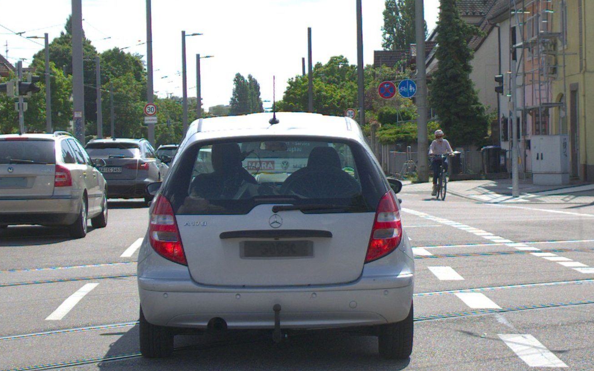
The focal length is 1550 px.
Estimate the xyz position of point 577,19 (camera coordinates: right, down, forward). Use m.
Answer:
(8.83, -5.19, 48.81)

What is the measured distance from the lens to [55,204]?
20220mm

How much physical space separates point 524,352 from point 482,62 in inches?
2512

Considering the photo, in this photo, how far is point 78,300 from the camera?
13533 millimetres

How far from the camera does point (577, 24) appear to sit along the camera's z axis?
48787mm

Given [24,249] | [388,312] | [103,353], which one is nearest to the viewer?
[388,312]

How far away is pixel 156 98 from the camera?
72118 millimetres

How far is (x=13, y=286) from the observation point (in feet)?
49.5

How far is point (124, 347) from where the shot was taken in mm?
10712

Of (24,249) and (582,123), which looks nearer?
(24,249)

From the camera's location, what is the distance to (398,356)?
9.82 meters

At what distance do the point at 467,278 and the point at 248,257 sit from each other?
6.82 meters

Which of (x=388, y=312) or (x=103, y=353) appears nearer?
(x=388, y=312)

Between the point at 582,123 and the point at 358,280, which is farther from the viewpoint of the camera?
the point at 582,123

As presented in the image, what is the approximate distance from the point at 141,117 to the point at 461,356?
62.7 metres

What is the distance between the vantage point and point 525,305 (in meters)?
13.2

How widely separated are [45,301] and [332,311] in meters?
5.20

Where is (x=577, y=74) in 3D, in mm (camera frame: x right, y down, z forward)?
(8829, -3484, 48932)

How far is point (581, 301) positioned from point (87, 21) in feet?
115

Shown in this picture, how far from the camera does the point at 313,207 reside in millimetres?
9657

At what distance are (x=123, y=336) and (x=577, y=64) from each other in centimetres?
3856

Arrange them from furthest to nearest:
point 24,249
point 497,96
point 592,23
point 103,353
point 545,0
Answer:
point 497,96
point 545,0
point 592,23
point 24,249
point 103,353

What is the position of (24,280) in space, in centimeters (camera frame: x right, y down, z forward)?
(-274, 95, 1560)
